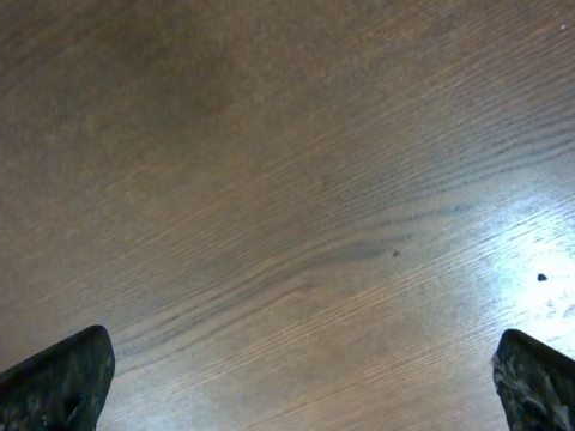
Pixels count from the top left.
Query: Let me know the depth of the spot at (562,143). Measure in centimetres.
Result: It's 19.2 cm away.
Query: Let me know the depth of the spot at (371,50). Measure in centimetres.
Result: It's 18.6 cm away.
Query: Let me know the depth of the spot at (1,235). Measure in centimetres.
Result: It's 22.7 cm away.
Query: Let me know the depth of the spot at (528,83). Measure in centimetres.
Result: It's 18.5 cm away.
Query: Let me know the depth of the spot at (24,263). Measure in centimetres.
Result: It's 23.2 cm away.
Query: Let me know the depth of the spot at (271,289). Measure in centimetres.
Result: It's 22.7 cm away.
